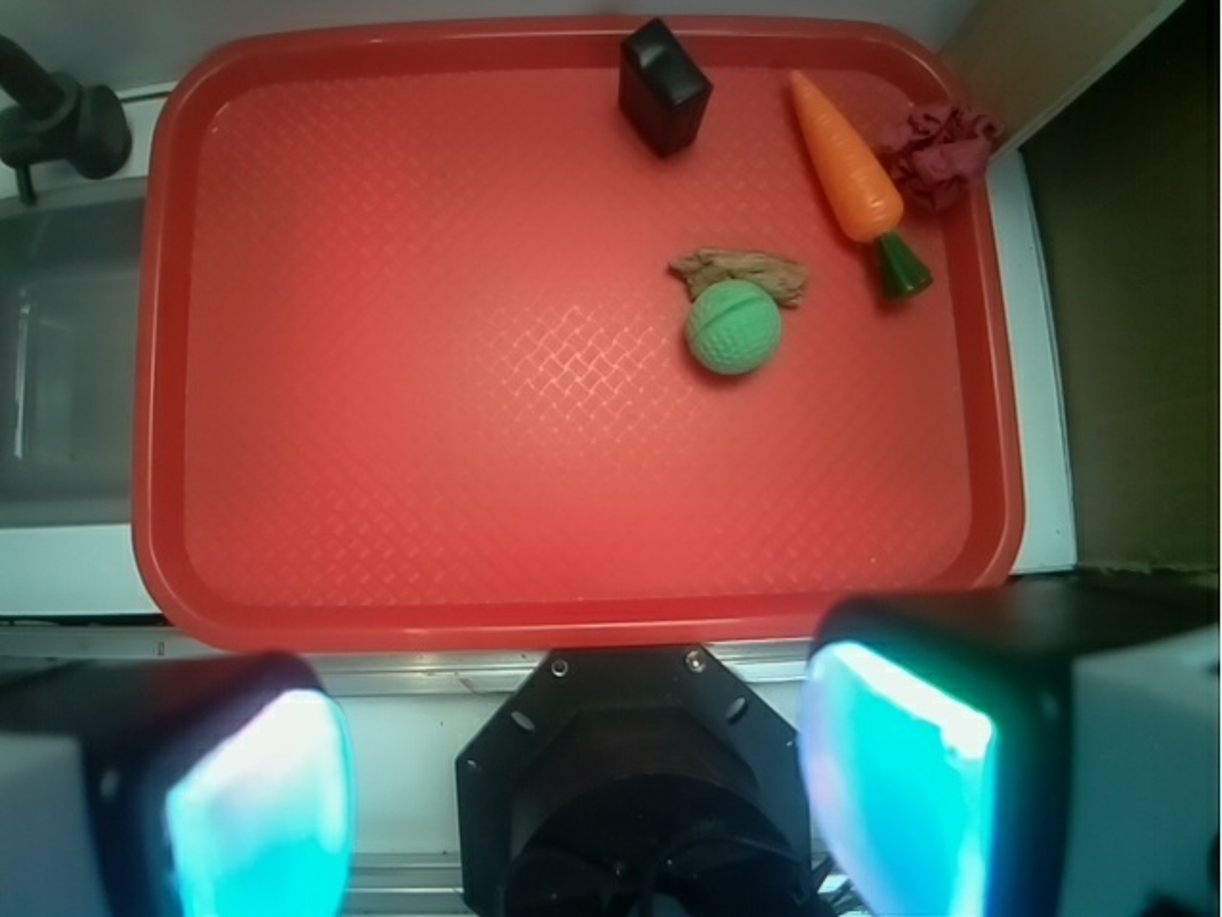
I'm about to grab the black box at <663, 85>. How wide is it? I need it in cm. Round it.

5 centimeters

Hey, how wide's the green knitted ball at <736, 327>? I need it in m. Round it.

0.04 meters

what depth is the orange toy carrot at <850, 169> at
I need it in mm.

292 millimeters

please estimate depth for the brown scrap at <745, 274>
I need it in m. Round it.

0.29 meters

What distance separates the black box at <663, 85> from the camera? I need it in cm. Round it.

27 centimeters

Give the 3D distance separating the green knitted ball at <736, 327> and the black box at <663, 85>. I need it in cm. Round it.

11 centimeters

